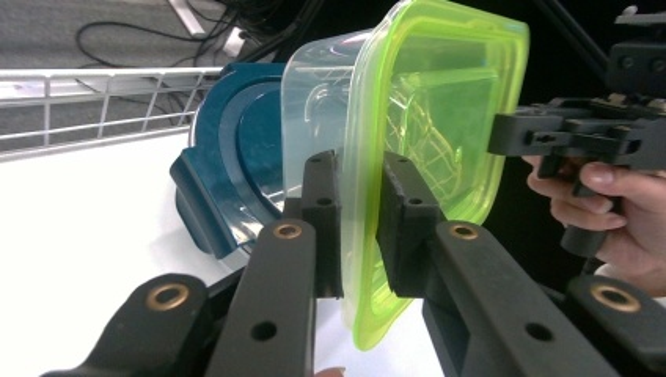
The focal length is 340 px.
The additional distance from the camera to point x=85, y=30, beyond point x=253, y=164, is one thousand three hundred twenty-four millimetres.
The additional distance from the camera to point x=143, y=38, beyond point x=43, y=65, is three hundred sixty-one millimetres.
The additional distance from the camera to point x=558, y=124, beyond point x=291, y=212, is one hundred three millimetres.
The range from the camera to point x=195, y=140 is one hundred sixty-three millimetres.
